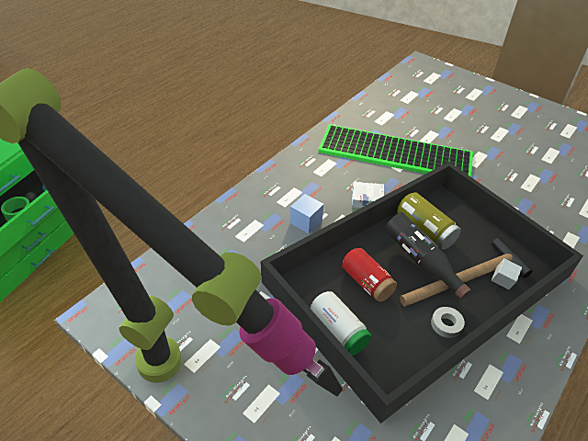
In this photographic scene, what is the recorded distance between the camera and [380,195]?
1356 mm

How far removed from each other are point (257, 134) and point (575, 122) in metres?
1.572

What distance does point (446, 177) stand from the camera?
1.401 meters

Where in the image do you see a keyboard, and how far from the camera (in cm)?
(392, 151), 150.5 cm

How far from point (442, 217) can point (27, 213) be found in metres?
1.400

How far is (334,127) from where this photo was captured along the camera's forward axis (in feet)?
5.184

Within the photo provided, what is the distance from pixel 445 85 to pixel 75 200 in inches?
55.71

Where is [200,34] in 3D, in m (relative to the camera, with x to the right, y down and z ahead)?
(-0.637, -1.270, 3.554)

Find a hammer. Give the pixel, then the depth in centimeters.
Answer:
(469, 274), 118.2 centimeters

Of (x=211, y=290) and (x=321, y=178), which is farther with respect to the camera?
(x=321, y=178)

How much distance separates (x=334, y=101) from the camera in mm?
3017

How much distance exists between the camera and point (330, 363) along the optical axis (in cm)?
104.6

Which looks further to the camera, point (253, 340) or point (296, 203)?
point (296, 203)

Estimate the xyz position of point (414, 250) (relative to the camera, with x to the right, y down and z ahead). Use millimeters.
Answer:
(271, 67, 1169)

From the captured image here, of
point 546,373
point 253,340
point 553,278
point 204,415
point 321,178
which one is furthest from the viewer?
point 321,178

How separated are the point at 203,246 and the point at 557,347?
81.6 cm

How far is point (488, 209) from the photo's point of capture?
1.324 m

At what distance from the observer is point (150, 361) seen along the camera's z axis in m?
0.986

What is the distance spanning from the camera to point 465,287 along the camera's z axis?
3.690ft
